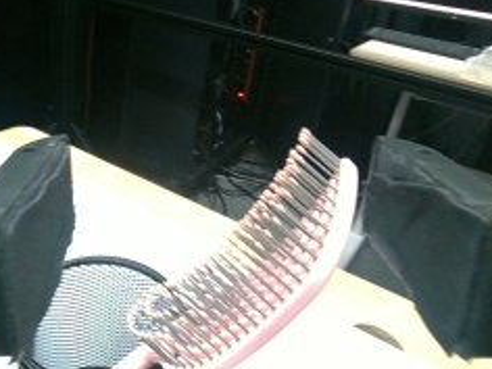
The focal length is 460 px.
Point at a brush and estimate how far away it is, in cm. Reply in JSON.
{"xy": [209, 315], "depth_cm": 18.0}
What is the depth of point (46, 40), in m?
1.508
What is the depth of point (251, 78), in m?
2.074
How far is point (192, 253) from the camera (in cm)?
44.3
